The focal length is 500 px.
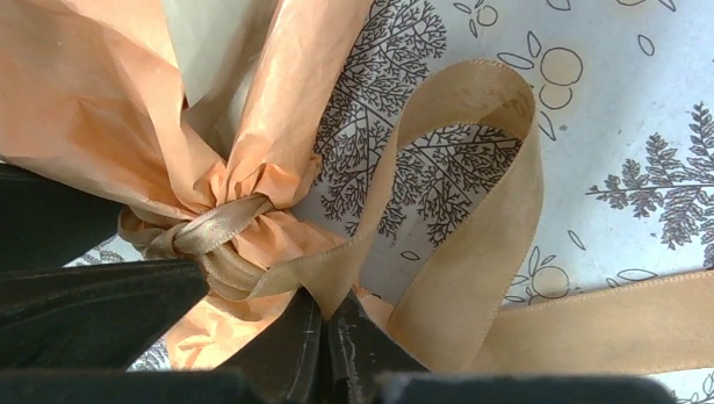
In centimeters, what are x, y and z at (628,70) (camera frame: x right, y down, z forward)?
(7.1, -3.4, 13.6)

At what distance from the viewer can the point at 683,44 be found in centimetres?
13.2

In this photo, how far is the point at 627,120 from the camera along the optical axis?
13.7 cm

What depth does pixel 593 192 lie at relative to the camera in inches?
5.54

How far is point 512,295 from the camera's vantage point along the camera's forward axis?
14.9 cm

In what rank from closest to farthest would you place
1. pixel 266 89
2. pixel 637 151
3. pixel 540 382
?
pixel 540 382
pixel 266 89
pixel 637 151

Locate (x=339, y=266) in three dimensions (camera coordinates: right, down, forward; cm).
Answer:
(-0.5, 1.7, 12.9)

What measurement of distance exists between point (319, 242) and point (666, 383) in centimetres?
10.4

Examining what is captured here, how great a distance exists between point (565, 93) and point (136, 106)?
0.114m

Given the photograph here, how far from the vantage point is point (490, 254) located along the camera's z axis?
0.474ft

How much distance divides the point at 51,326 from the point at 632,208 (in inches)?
5.65

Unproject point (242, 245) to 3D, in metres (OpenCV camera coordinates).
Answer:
(-0.030, 0.011, 0.129)

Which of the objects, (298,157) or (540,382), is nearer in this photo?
(540,382)

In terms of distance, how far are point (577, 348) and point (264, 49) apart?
0.118 metres

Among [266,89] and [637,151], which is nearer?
[266,89]

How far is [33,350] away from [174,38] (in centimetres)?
7.1

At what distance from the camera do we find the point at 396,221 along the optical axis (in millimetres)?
156

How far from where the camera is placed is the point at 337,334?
0.317 ft

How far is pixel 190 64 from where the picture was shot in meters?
0.112

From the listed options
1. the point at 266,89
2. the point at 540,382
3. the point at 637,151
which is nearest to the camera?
the point at 540,382

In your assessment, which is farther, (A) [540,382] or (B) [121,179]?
(B) [121,179]

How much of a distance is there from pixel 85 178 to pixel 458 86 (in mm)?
100

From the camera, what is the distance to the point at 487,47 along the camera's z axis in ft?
0.474
